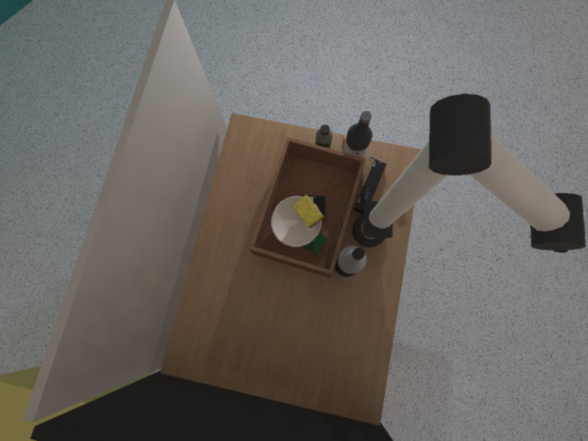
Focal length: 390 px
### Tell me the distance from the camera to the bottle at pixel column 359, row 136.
Roughly 3.7 ft.

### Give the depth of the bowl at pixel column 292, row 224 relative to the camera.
Its depth is about 4.1 ft.

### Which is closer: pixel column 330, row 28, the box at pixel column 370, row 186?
The nearer one is the box at pixel column 370, row 186.

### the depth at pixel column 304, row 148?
4.1 ft.

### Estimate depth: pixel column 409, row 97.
The depth is 7.0 ft.

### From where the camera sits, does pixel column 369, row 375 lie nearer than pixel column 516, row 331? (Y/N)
Y

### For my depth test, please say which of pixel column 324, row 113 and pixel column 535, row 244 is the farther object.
pixel column 324, row 113

